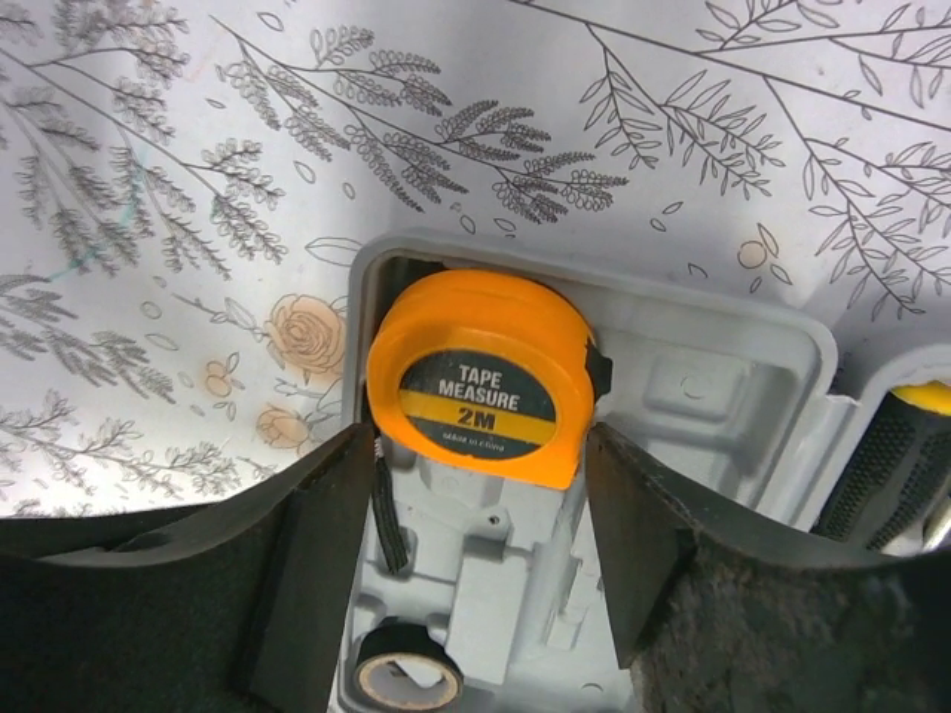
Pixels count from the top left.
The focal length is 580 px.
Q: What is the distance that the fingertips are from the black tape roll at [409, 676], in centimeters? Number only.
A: 13.6
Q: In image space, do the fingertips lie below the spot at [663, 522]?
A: no
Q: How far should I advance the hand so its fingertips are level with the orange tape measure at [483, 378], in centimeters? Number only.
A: 0.5
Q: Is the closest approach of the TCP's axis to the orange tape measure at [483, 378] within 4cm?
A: yes
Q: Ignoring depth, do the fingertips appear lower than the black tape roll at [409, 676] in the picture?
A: no
